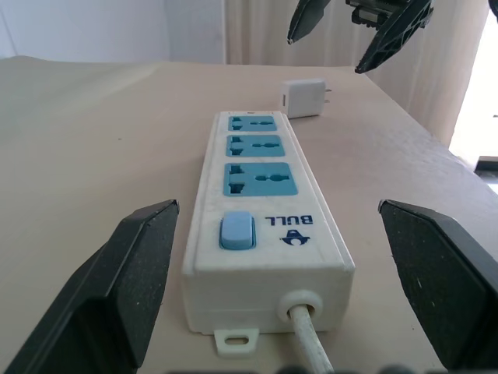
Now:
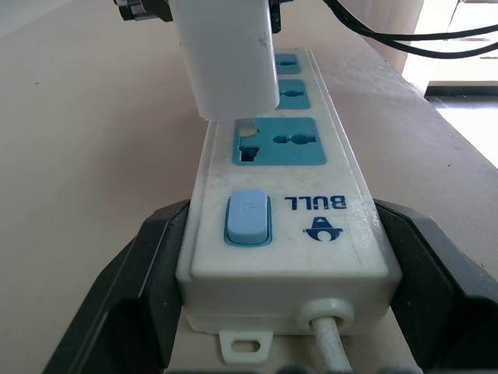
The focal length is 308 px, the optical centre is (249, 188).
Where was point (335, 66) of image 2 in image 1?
[383, 139]
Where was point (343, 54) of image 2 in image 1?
[390, 129]
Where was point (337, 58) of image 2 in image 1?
[384, 131]
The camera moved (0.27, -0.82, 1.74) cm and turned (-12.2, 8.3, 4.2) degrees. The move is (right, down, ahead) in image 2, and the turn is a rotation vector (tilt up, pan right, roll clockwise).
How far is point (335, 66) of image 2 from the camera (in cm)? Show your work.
Match in image 1: (383, 139)
Lens distortion: small
Corrected for the turn = (383, 139) rotated by (12.2, -8.3, -4.2) degrees = (333, 64)
Parallax in x = 333 - 335 = -2 px, too small to triangulate
Depth by eye ~ 25.3 cm
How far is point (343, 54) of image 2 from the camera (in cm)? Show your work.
Match in image 1: (390, 129)
Lens distortion: small
Corrected for the turn = (390, 129) rotated by (12.2, -8.3, -4.2) degrees = (339, 53)
Parallax in x = 339 - 343 = -4 px, too small to triangulate
Depth by eye ~ 27.4 cm
